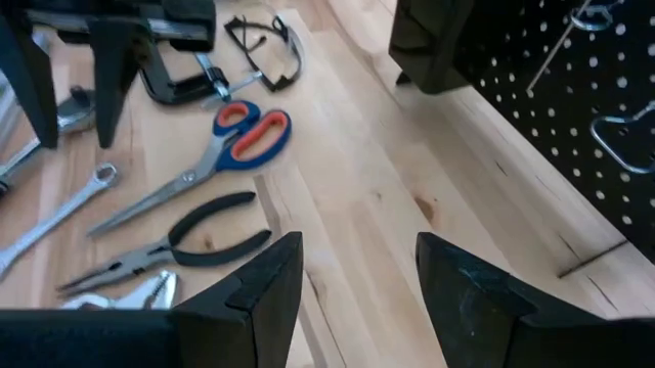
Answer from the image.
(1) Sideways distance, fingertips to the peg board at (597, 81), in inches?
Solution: right: 7.3 in
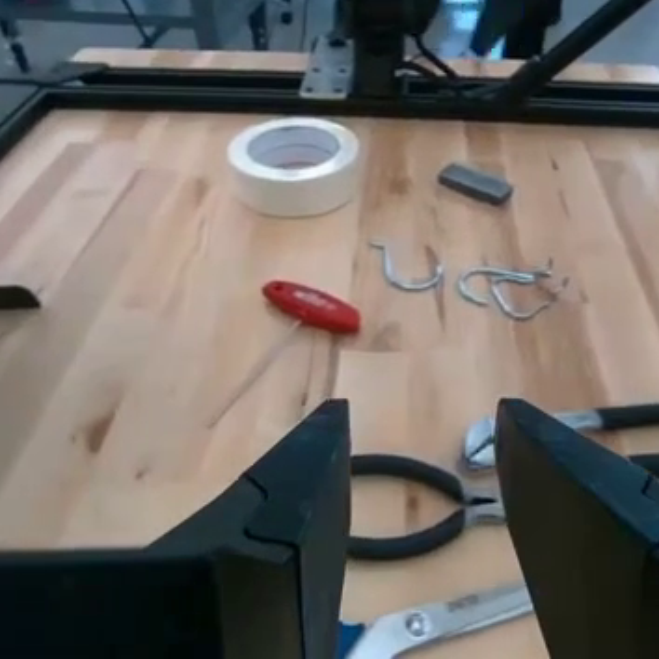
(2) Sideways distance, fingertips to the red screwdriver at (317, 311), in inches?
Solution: left: 2.1 in
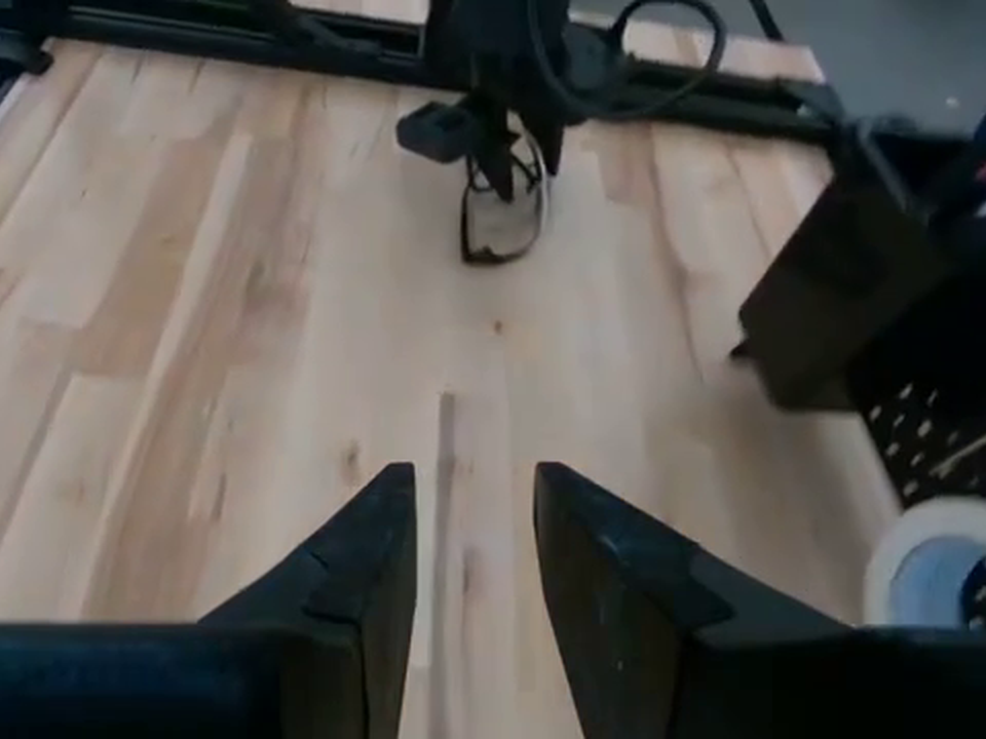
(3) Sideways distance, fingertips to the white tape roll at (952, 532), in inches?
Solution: right: 9.6 in
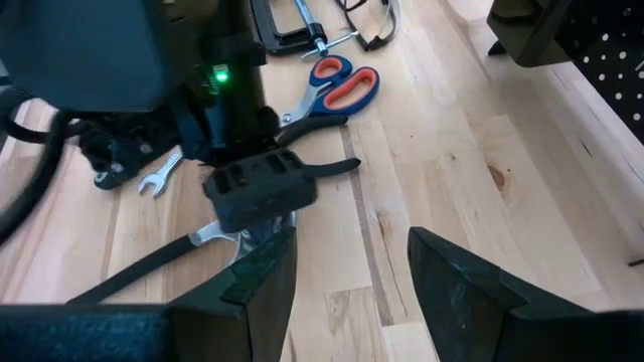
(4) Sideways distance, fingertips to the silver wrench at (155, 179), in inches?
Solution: left: 6.8 in
